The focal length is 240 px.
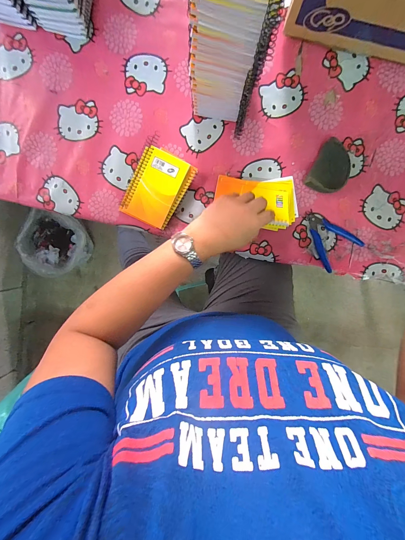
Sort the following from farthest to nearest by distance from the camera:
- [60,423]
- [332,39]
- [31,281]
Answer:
[31,281] > [332,39] > [60,423]

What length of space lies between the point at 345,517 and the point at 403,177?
1.772ft

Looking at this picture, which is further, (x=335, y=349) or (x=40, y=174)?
(x=335, y=349)

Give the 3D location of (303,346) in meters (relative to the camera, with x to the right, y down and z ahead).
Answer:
(0.123, 0.094, 0.291)

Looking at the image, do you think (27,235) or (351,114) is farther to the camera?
(27,235)

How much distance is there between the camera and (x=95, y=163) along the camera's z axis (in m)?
0.469

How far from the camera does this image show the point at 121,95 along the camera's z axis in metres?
0.453

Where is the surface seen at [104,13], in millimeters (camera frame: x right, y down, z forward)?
(-181, -475, 444)

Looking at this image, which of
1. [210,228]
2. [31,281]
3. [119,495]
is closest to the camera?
[119,495]

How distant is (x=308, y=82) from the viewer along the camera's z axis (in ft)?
1.465

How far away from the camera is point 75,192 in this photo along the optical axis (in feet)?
1.561

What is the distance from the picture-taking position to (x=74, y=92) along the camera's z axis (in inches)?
18.15

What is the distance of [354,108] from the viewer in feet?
1.481

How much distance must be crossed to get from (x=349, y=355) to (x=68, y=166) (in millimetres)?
1408

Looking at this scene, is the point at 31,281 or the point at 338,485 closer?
the point at 338,485

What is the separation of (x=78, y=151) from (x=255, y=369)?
500mm

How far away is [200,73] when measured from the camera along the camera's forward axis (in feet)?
1.154

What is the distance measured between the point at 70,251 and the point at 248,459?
3.775ft

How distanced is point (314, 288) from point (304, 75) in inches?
36.96

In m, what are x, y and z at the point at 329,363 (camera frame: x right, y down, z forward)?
(0.140, 0.102, 0.263)

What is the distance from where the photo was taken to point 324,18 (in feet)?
1.277

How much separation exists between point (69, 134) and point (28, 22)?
7.81 inches

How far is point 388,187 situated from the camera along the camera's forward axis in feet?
1.524
